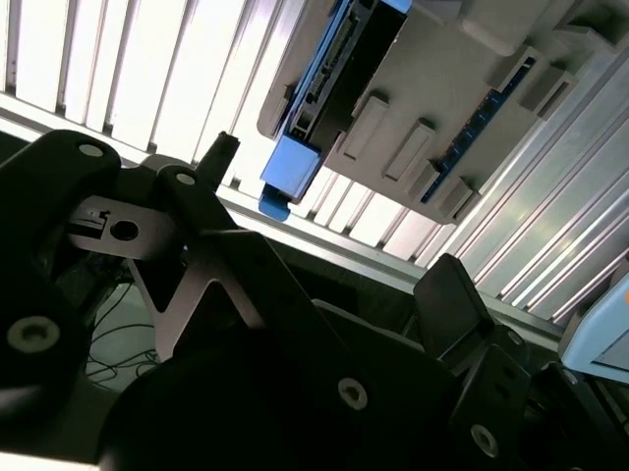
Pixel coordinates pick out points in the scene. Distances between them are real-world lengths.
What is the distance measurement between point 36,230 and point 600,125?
16.03 inches

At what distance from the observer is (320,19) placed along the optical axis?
287 millimetres

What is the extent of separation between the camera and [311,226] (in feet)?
1.28

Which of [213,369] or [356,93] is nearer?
[213,369]

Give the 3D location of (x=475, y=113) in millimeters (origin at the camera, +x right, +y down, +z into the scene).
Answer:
(134, -99, 320)

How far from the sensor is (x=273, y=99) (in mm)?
319

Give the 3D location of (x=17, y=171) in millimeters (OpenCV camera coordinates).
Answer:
(-61, -13, 79)

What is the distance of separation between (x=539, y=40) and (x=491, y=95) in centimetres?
4.9

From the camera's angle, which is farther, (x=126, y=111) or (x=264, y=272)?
(x=126, y=111)

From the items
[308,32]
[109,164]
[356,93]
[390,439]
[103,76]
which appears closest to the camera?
[390,439]

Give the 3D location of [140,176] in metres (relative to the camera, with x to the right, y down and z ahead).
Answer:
(-0.048, -0.016, 0.108)

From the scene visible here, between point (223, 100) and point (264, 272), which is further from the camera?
point (223, 100)

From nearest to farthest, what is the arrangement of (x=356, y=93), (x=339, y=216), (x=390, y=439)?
(x=390, y=439) → (x=356, y=93) → (x=339, y=216)

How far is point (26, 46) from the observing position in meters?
0.30

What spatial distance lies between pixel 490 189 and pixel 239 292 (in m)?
0.35

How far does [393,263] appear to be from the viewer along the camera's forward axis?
416 mm

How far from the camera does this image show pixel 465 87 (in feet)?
1.02

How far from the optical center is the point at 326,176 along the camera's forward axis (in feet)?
1.18

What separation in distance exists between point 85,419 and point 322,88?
15.3 cm

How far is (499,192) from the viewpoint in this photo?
1.205 feet

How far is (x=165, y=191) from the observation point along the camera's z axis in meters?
0.10

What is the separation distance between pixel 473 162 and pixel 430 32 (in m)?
0.12
